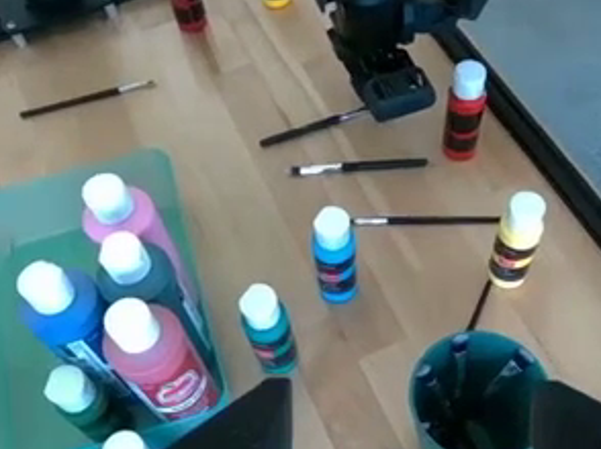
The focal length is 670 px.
To pick up the pink bottle at x=152, y=358, how wide is it across? Answer: 4.3 centimeters
How far is the pink bottle at x=152, y=358 from where the picture was taken? Answer: 39.8 centimeters
What distance is the yellow paint bottle at x=520, y=229 from the camera at? Answer: 50.3 centimeters
